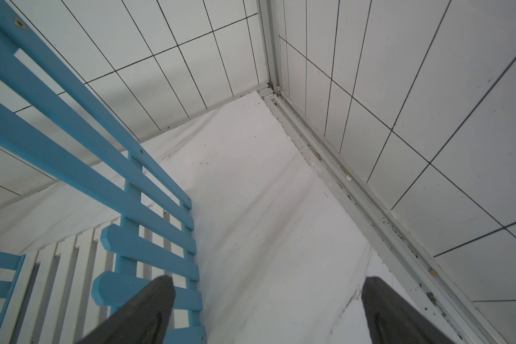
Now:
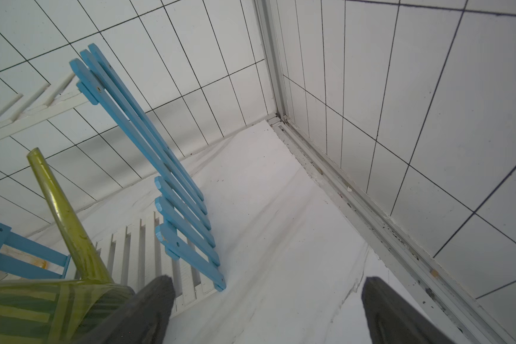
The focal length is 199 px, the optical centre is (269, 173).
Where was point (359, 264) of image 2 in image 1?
[361, 268]
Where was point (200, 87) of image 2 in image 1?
[177, 46]
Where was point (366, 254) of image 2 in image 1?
[368, 257]
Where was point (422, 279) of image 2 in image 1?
[423, 281]
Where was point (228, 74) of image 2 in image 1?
[212, 30]
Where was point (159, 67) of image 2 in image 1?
[119, 14]
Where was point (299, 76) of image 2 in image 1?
[300, 39]
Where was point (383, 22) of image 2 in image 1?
out of view
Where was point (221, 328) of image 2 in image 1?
[210, 337]
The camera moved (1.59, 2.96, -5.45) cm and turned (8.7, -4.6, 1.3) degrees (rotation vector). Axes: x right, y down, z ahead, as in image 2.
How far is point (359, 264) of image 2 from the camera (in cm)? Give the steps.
Match in image 1: (361, 268)
Lens distortion: small, but non-square pixels can throw off triangulation
Depth ≈ 29.1 cm
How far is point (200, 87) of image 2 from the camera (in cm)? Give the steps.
Match in image 1: (177, 46)
Lens distortion: small, but non-square pixels can throw off triangulation
Depth ≈ 51.2 cm
